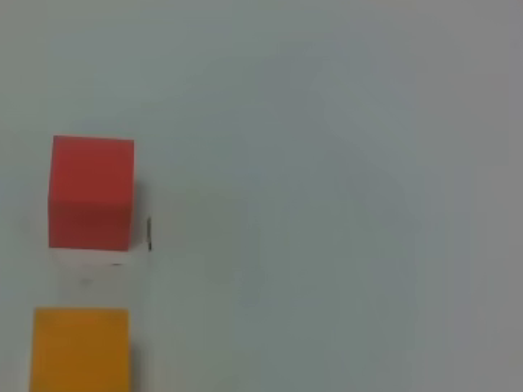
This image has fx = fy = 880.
### What's the actual width across the red cube located at (x=90, y=202)?
Something like 3.9cm.

### Give the depth of the red cube located at (x=90, y=202) relative to the camera.
Maybe 40.9cm.

### Give me the direct distance from the orange cube located at (x=79, y=353) to the red cube located at (x=90, y=202).
Around 8.1cm.

